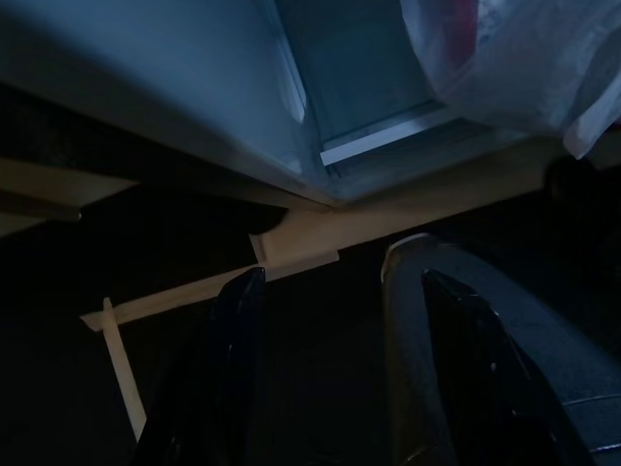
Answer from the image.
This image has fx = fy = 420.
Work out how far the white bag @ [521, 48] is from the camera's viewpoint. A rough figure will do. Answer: ~21 cm.
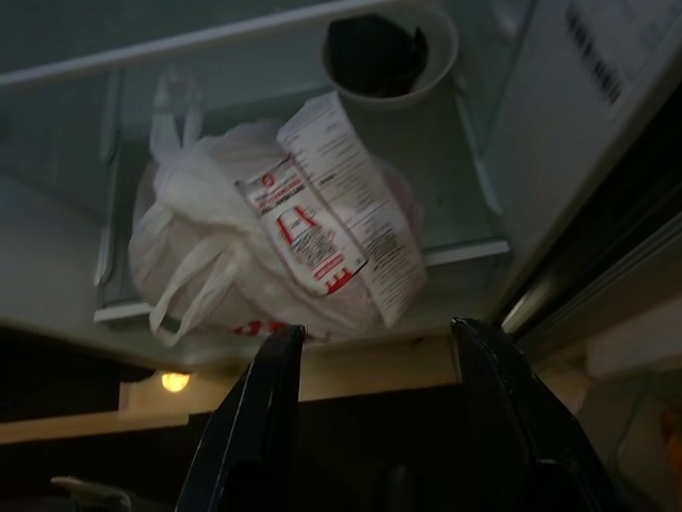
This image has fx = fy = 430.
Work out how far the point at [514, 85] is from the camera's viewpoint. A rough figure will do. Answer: ~35 cm.
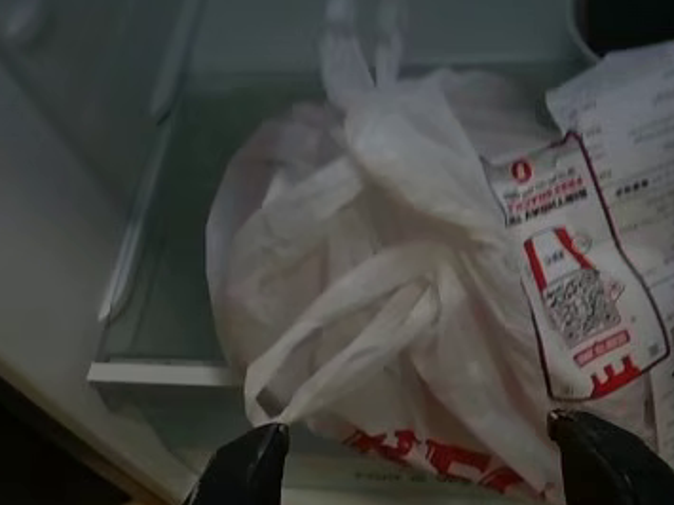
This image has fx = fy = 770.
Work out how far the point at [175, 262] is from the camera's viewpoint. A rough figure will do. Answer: ~52 cm.
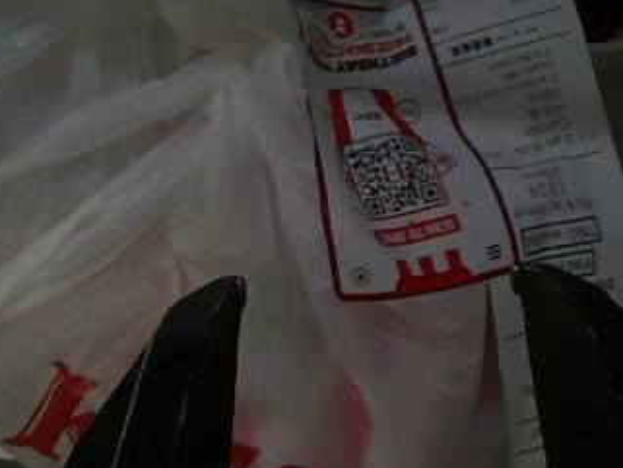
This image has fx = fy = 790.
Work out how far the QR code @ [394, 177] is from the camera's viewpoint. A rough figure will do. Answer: ~23 cm.
